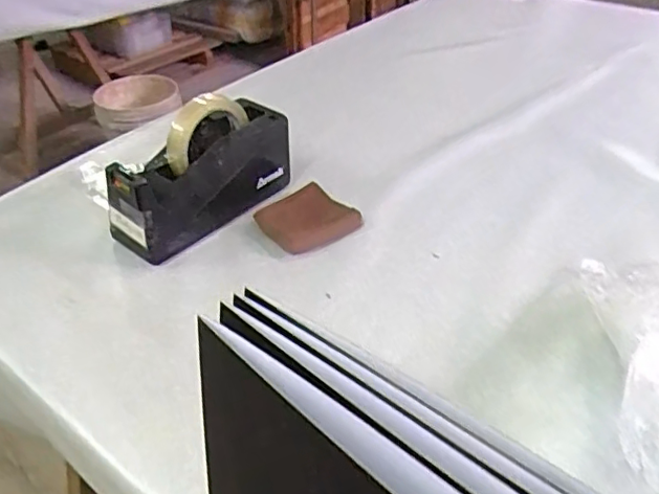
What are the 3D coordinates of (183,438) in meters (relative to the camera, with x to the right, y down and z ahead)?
(-0.109, 0.143, 0.451)

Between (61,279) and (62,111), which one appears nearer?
(61,279)

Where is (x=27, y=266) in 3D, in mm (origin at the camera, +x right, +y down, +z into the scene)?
(-309, 20, 611)

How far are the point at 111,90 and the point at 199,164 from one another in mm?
1952

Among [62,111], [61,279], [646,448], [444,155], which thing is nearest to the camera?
[646,448]

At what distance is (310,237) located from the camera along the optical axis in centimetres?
64.1

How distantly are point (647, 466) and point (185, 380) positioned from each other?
331 mm

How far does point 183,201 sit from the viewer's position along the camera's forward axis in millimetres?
604

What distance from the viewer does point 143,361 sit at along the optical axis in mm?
514

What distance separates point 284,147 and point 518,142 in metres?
0.314

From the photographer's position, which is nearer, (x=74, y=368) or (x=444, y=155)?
(x=74, y=368)

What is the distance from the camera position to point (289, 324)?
0.841 ft

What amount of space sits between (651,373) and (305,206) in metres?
0.371

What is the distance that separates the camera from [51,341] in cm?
53.1

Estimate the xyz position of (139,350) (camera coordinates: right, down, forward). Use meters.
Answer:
(-0.166, 0.090, 0.526)

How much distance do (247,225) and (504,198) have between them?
291mm

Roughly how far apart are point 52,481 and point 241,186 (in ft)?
3.232

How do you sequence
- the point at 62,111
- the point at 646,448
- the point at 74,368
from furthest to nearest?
the point at 62,111
the point at 74,368
the point at 646,448

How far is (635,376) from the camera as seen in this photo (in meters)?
0.371

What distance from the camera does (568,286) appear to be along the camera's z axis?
1.933 ft

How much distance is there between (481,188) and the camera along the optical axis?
0.714 meters

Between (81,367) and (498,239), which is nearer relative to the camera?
(81,367)

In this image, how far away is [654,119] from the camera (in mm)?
864
